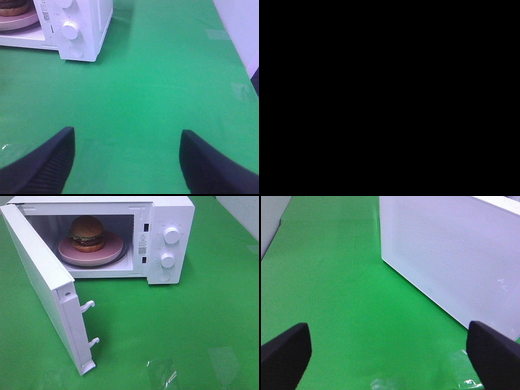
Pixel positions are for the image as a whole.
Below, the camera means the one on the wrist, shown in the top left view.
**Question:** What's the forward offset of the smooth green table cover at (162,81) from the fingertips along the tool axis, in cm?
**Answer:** 37.5cm in the pointing direction.

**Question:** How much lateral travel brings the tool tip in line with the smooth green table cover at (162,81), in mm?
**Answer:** 89mm to the right.

